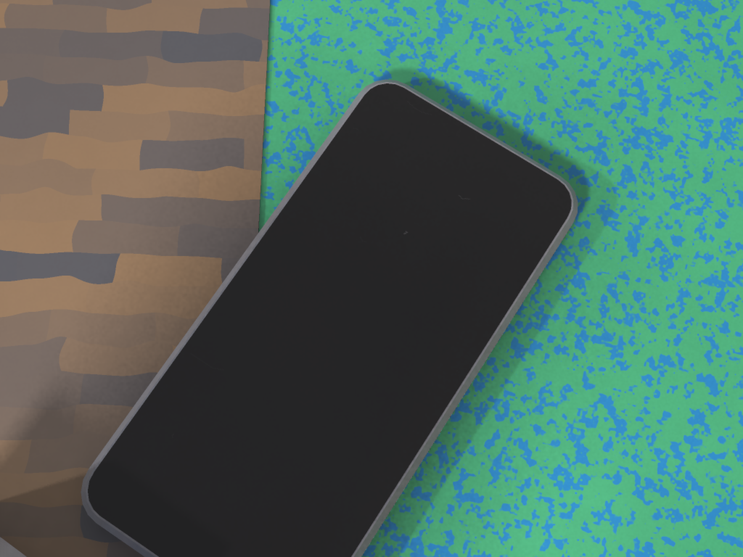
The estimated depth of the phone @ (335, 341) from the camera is 284mm.
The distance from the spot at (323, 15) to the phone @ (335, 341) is 99mm.
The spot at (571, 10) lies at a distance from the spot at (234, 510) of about 171mm.
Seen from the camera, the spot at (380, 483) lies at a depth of 274mm.
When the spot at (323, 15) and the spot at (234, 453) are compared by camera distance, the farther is the spot at (323, 15).
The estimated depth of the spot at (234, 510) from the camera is 272mm.
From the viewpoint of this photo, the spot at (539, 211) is 295mm away.
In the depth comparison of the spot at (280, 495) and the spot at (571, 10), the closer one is the spot at (280, 495).
